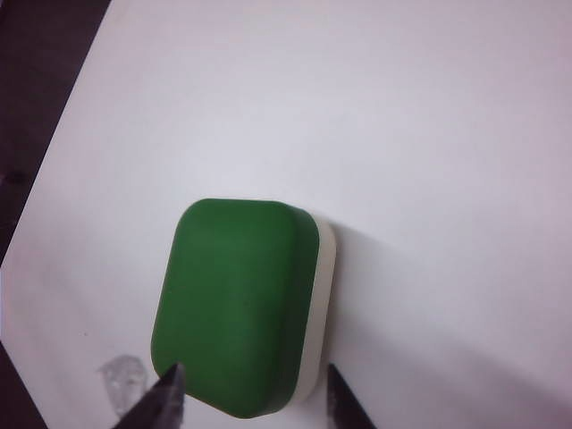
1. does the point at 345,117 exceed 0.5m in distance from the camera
No.
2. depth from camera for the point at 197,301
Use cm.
21.3cm.
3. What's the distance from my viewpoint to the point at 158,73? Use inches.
15.7in.
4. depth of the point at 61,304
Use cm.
40.2cm.
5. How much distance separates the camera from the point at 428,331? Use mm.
201mm.
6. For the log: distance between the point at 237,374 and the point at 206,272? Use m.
0.055m.
